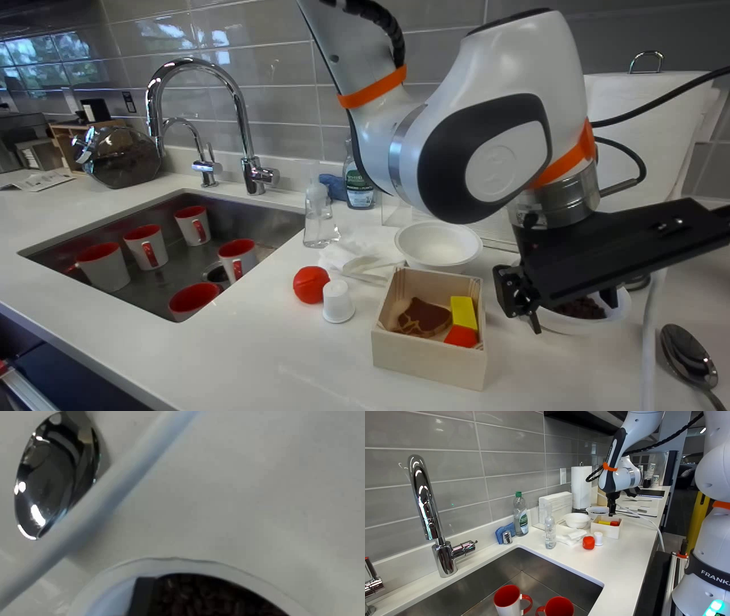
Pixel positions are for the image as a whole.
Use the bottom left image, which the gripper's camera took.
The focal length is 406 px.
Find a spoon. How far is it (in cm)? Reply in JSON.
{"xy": [56, 469], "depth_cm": 21.9}
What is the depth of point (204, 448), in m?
0.208
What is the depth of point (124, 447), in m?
0.223
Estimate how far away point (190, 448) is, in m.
0.211
